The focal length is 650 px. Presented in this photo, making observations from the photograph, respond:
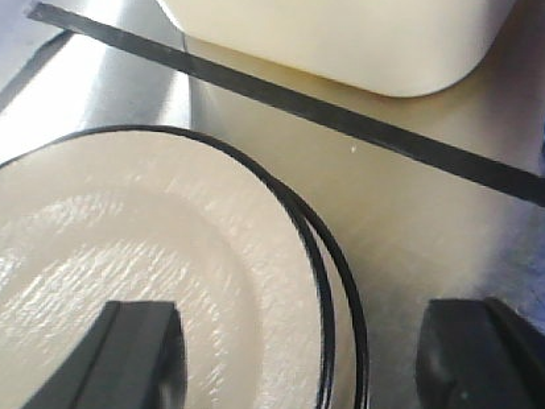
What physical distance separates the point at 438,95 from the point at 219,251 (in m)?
0.17

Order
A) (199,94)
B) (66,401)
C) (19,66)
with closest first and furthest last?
1. (66,401)
2. (199,94)
3. (19,66)

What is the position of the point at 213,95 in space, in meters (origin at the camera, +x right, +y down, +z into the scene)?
(-0.038, -0.070, 0.420)

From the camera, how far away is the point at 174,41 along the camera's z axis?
1.494 feet

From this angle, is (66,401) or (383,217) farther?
(383,217)

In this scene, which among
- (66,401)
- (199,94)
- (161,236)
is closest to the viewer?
(66,401)

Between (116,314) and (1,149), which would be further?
(1,149)

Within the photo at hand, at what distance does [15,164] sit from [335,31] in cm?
17.9

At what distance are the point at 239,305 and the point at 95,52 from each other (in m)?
0.27

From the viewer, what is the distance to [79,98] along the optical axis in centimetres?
45.3

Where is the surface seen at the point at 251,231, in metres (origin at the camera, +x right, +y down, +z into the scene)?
(-0.009, 0.012, 0.280)

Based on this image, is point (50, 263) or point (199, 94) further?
point (199, 94)

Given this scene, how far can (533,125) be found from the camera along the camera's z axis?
1.146 ft

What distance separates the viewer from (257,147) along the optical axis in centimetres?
39.0

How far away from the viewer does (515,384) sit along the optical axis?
89mm

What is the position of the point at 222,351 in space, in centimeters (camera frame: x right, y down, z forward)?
(-2.0, 6.0, 27.3)

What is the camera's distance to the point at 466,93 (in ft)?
1.21

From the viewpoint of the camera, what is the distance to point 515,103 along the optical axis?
36.0 centimetres

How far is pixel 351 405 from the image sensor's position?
10.02 inches

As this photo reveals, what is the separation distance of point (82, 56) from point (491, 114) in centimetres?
29.0

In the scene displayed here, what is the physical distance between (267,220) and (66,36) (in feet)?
0.97

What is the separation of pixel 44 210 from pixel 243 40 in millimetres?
161

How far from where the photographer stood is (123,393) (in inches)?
3.46
